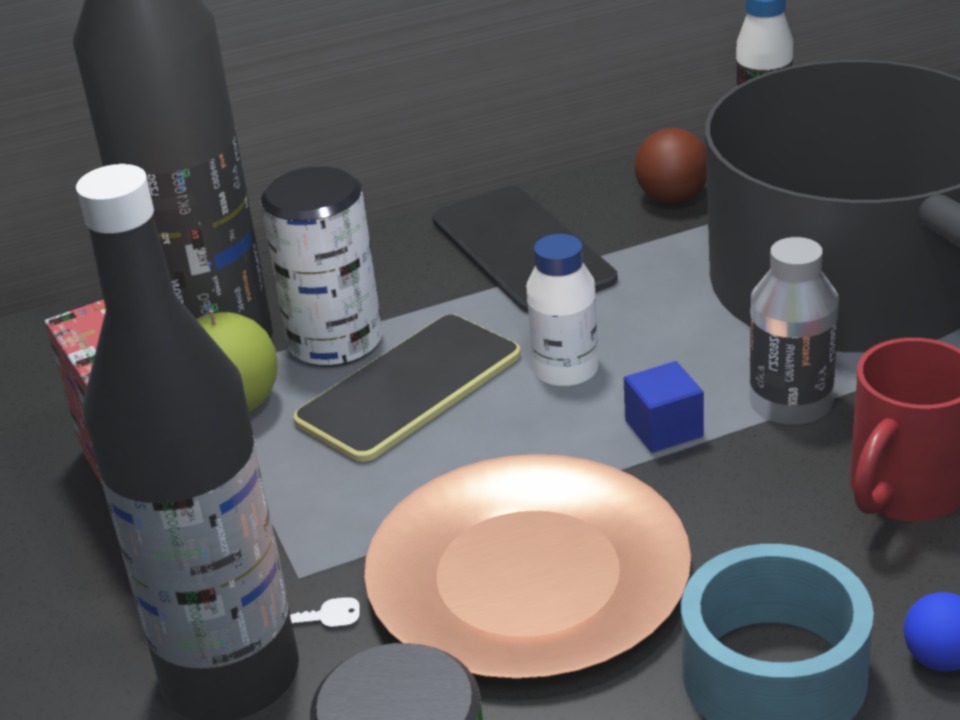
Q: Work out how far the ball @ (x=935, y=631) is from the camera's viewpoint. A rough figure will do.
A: Roughly 82 cm
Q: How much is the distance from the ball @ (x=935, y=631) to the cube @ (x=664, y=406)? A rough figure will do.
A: Roughly 23 cm
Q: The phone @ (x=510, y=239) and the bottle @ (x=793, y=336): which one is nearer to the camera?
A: The bottle
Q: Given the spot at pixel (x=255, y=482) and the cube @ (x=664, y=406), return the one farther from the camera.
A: The cube @ (x=664, y=406)
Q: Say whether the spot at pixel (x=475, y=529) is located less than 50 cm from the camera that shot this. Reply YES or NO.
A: NO
